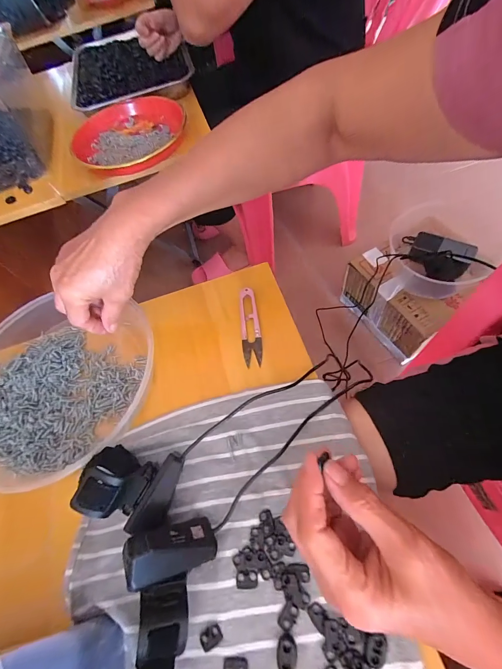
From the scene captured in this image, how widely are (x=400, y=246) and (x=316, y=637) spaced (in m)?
0.784

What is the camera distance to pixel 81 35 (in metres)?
1.088

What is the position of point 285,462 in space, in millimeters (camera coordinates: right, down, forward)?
(33, 122, 284)

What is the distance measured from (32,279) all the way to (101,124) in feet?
1.550

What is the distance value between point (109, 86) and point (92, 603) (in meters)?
0.872

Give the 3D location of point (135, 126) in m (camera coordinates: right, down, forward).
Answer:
(-0.236, -0.425, 0.603)

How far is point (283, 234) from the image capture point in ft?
3.483

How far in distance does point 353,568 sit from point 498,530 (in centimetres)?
44.1

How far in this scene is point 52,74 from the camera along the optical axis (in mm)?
840

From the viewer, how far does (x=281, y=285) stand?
1.084 m

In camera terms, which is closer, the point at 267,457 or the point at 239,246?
the point at 267,457

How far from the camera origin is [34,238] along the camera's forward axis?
785 mm

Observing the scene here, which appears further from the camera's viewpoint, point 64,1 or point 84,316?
point 64,1

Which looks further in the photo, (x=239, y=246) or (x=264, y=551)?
(x=239, y=246)

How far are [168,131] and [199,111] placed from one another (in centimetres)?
8.7

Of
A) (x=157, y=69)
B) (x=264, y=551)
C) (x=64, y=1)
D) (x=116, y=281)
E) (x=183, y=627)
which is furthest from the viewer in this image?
(x=64, y=1)

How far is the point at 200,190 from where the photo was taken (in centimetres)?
27.3

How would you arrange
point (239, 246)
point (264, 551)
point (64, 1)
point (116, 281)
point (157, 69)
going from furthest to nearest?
point (64, 1) > point (239, 246) > point (157, 69) > point (116, 281) > point (264, 551)

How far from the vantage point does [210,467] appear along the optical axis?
291 mm

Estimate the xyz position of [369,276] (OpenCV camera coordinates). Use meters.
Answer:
(0.302, -0.147, 0.752)

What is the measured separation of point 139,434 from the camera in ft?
1.016

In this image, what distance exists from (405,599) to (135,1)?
156.3 cm

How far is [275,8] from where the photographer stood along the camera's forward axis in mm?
537
